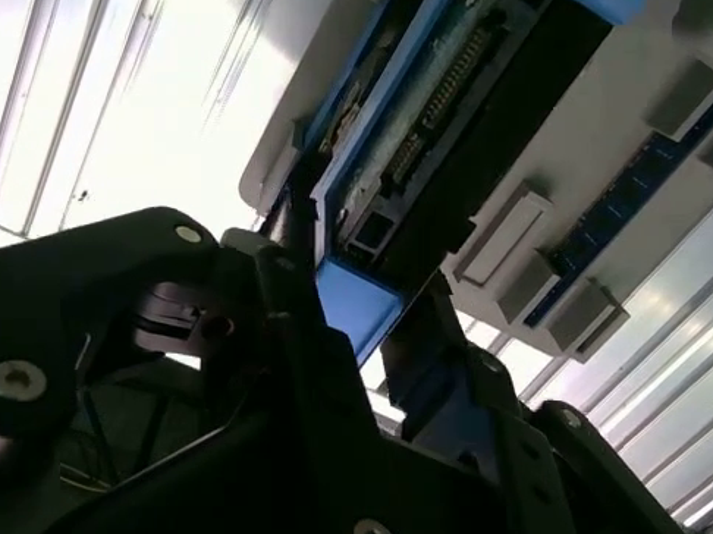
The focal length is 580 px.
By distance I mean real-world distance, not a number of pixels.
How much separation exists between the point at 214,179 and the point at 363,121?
148mm

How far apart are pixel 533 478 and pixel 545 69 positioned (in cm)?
7.5

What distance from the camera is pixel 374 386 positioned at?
0.348 m

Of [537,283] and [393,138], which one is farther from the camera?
[537,283]

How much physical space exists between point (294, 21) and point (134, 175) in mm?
105

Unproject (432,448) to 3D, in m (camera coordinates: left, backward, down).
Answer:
(-0.015, -0.118, 0.037)

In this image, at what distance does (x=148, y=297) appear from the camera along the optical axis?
10.0 cm

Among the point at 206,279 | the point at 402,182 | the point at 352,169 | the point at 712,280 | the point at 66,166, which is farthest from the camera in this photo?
the point at 712,280

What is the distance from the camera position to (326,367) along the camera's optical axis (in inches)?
3.56

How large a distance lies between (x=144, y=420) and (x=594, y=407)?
1.203 meters

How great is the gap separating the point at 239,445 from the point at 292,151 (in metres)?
0.189

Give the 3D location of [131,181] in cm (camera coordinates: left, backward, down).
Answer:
(11.1, -28.0, -4.2)

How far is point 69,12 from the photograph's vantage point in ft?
0.799

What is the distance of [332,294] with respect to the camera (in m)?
0.131

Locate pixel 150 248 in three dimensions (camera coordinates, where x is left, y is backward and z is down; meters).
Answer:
(0.036, -0.099, -0.003)

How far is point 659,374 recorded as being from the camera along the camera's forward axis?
0.360 meters

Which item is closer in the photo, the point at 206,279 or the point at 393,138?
the point at 206,279

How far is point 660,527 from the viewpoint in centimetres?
10.1

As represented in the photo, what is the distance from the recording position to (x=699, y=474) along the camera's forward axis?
0.404m

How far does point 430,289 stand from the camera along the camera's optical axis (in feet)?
0.482

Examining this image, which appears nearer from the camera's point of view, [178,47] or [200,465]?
[200,465]

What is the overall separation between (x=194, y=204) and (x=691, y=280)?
270mm

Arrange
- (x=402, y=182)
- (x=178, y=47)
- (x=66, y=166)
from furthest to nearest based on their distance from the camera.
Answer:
(x=66, y=166) > (x=178, y=47) > (x=402, y=182)
